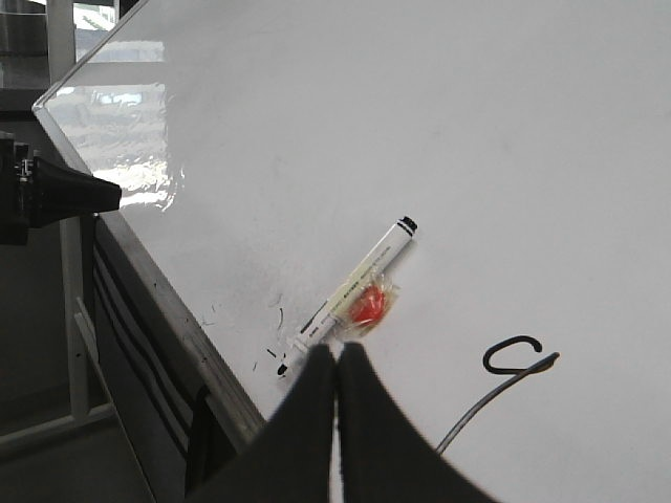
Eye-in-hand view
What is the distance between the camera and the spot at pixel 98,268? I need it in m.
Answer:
0.765 metres.
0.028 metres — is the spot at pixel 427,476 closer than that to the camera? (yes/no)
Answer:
No.
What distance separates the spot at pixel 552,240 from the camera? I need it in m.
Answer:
0.315 metres.
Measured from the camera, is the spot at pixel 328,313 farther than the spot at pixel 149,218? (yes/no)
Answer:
No.
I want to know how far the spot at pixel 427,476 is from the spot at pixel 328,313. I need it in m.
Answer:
0.293 metres.
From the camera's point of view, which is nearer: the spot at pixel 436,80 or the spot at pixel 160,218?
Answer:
The spot at pixel 436,80.
